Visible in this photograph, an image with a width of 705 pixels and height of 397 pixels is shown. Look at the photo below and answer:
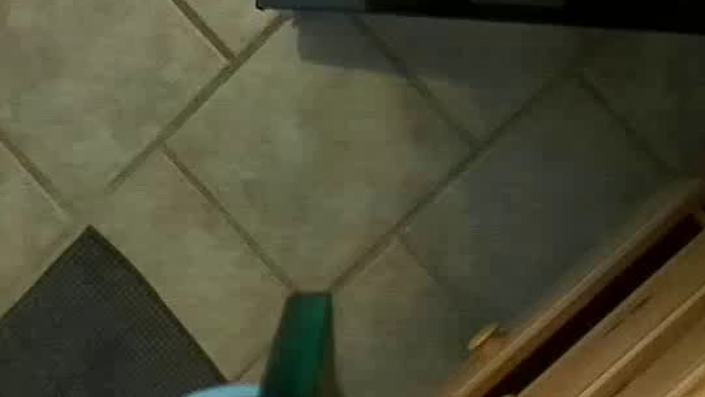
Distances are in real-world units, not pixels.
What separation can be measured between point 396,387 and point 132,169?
0.47 metres

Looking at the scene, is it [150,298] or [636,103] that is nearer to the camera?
[636,103]

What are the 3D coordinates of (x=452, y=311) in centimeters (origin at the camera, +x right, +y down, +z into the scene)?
(13.6, 15.3, 127.6)

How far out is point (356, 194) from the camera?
1.29 m

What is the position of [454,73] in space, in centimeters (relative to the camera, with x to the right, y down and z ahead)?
(13.5, -16.5, 125.9)

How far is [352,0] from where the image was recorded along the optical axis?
116.3 cm

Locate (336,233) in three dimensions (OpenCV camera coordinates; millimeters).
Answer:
(-20, 48, 1299)

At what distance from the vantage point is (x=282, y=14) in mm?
1295

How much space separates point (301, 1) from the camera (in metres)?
1.18

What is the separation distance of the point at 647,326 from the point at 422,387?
0.67 metres

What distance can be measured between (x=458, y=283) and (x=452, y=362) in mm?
108

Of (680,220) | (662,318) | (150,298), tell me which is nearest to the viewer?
(662,318)

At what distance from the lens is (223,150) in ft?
4.33

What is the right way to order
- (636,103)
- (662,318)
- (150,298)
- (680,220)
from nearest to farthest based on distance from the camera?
(662,318), (680,220), (636,103), (150,298)

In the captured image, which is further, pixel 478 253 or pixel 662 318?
pixel 478 253

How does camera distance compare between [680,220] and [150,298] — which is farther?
[150,298]

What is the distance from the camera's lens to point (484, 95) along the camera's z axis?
125.3 centimetres

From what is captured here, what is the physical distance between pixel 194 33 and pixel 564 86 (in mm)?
503

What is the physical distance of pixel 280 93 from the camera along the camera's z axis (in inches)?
51.21

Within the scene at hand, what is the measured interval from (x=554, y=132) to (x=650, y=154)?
12.7 cm

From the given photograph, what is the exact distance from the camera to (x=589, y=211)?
123.3 cm

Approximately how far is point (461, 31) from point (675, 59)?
277mm

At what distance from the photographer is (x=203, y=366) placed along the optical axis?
131.9 cm
